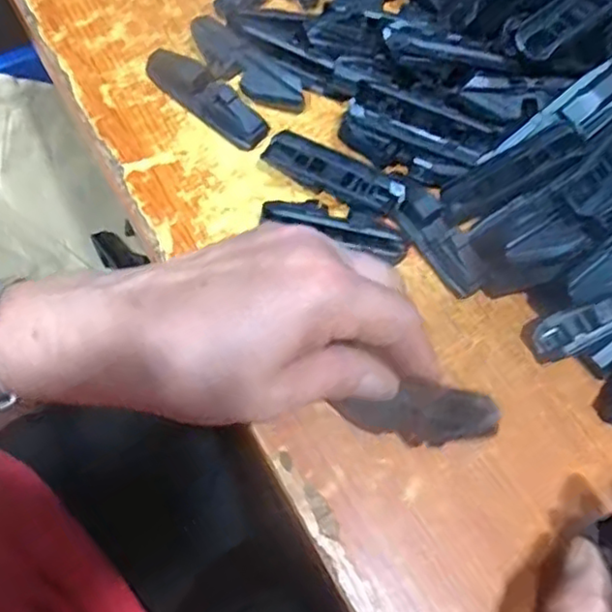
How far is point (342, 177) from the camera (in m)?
0.326
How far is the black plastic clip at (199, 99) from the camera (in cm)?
34.0
